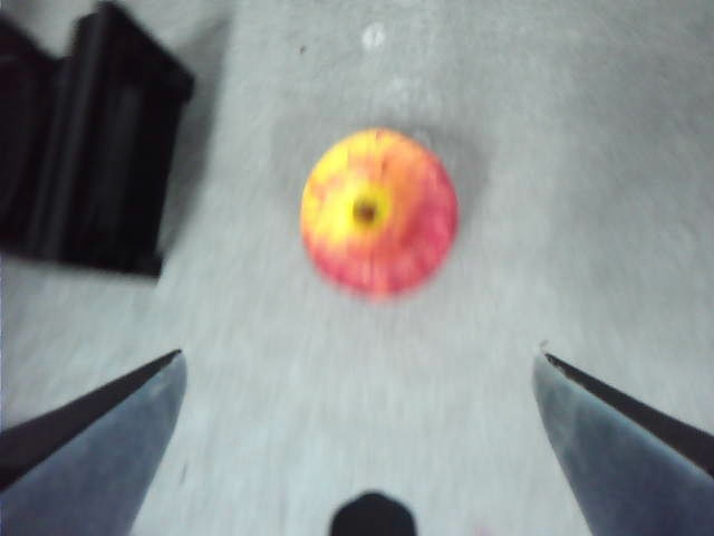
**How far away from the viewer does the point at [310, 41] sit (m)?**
0.286

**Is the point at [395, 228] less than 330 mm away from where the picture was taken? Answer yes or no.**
Yes.

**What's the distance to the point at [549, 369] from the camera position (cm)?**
12.4

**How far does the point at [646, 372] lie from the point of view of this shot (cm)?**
24.7

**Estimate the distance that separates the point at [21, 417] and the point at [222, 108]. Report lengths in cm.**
21.2

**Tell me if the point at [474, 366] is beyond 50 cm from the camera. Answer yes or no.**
No.

